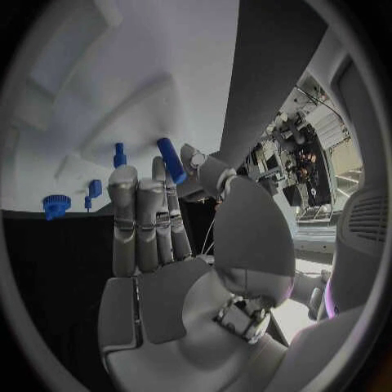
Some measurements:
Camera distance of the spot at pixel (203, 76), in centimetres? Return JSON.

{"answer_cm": 6.8}

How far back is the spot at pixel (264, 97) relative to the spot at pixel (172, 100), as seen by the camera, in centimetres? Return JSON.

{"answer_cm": 2.4}

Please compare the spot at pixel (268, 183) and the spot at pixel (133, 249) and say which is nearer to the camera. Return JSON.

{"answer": "spot at pixel (133, 249)"}

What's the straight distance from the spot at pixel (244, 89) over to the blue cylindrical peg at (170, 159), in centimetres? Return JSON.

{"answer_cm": 10.4}

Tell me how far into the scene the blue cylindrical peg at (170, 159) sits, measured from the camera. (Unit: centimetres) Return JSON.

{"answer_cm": 10.9}

